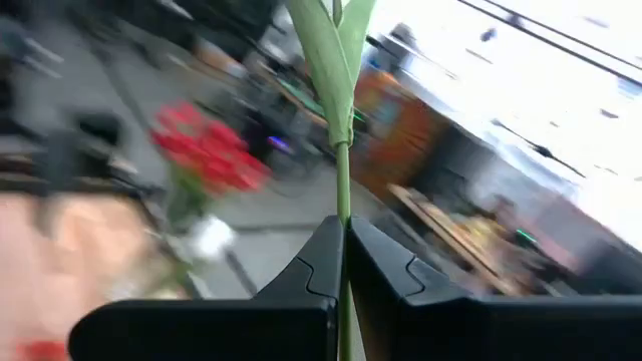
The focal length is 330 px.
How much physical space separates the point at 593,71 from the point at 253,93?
4.02 meters

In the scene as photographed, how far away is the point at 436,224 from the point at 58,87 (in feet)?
10.42

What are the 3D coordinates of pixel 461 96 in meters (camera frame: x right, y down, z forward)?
(1.947, -1.097, 4.428)

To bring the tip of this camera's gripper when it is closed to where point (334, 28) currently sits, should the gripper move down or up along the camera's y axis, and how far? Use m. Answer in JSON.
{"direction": "up", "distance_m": 0.074}

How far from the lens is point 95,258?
59.9 centimetres

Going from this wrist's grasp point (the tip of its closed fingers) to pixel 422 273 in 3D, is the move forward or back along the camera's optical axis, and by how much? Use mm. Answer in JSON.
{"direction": "back", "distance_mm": 42}

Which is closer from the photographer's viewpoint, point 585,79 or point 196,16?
point 585,79

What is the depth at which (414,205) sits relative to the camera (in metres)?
2.81

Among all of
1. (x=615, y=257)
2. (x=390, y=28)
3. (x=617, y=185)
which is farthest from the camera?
(x=390, y=28)

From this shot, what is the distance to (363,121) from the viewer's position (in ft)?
16.93

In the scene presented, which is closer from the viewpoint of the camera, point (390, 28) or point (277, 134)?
point (277, 134)

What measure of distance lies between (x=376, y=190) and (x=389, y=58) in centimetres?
200.7

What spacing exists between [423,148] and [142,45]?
13.699 feet

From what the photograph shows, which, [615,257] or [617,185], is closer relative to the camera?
[615,257]

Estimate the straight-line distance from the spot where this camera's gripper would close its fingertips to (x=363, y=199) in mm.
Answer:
4804

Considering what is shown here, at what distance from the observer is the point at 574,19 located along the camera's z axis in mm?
3775

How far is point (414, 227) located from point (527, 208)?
5.637 ft

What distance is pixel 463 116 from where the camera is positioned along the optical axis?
14.392ft

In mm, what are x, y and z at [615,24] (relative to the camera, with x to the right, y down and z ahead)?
(3311, -1703, 3602)

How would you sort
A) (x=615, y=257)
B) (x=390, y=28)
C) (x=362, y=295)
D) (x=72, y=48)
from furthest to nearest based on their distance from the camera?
(x=390, y=28) > (x=72, y=48) > (x=615, y=257) > (x=362, y=295)

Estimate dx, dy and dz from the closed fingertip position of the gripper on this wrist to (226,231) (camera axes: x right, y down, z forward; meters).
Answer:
(-0.115, 0.042, 0.256)

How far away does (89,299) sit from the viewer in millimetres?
533

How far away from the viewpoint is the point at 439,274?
0.220 ft

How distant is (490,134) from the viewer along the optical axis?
4200 mm

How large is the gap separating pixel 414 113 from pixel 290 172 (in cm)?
216.9

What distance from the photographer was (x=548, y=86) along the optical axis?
3.92m

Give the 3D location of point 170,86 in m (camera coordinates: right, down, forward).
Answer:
(-1.819, -1.098, 3.938)
